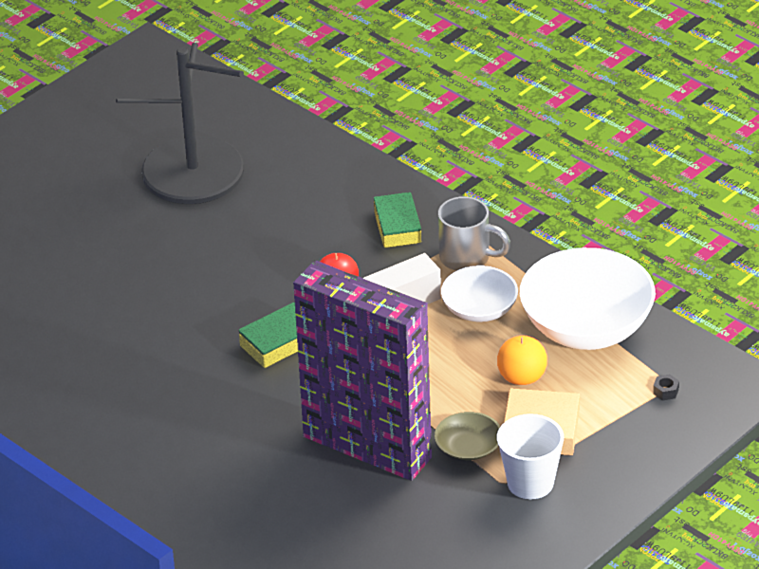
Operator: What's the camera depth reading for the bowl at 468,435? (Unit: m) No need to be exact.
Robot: 4.4 m
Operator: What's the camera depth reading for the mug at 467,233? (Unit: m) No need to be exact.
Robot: 4.6 m
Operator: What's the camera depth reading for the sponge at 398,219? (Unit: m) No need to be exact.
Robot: 4.7 m
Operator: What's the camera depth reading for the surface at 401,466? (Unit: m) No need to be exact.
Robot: 4.3 m
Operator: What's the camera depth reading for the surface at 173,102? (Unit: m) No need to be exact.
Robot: 4.8 m
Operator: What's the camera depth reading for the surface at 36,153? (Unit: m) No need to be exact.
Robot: 4.9 m
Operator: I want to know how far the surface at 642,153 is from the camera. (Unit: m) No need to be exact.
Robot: 6.3 m
